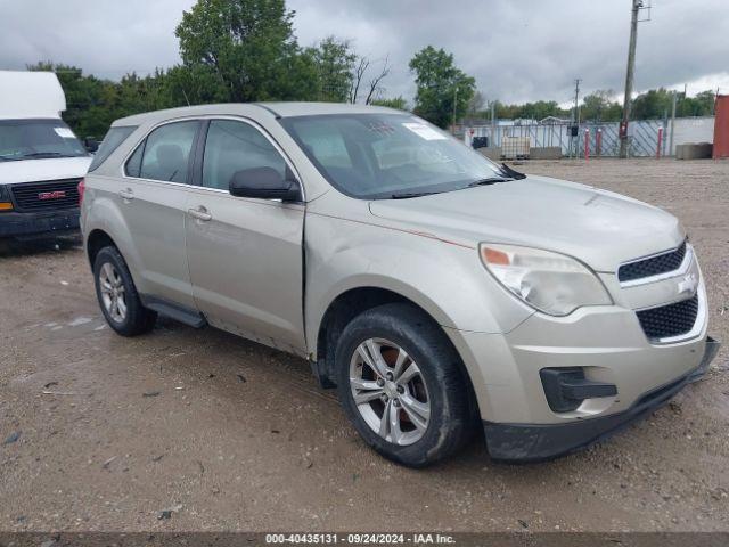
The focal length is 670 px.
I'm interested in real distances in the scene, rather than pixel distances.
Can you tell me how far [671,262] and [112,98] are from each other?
55068 mm

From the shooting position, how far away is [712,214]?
10.6m

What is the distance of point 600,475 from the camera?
325cm

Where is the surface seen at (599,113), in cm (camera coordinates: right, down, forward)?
(2686, -1828, 7706)

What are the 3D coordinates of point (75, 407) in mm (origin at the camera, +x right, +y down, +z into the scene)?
(-1827, 847, 4270)

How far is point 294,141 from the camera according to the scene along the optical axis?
3.92m

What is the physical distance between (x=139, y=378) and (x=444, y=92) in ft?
177

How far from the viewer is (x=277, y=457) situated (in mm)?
3537

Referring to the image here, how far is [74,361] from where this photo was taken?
5.10 m

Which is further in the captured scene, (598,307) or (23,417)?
(23,417)

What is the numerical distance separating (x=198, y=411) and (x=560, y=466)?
7.01 feet

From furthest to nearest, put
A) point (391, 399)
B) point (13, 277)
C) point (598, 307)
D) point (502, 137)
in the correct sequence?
point (502, 137)
point (13, 277)
point (391, 399)
point (598, 307)

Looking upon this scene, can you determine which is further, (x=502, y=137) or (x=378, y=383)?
(x=502, y=137)

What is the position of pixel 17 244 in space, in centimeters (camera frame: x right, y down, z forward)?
(-570, -48, 1109)

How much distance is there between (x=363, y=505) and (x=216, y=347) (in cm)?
254

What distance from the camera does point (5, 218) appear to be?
9.43m

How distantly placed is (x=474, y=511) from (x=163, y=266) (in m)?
2.80

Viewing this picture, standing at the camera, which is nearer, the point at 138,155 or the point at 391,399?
the point at 391,399

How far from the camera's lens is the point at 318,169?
3.77 metres

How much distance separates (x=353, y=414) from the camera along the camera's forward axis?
3.51 meters

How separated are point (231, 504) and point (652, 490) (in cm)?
194

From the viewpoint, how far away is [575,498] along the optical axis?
3.08 meters

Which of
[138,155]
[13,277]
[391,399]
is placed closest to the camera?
[391,399]
